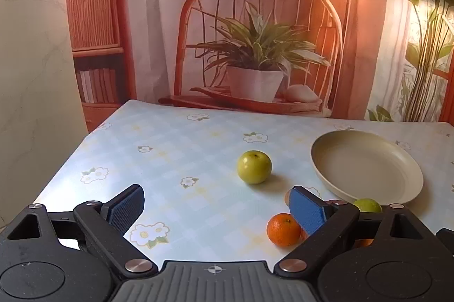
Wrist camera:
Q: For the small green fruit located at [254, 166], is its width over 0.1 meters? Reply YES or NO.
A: NO
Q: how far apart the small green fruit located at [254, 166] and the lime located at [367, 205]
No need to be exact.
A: 0.15 meters
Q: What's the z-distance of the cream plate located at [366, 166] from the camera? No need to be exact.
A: 0.37 meters
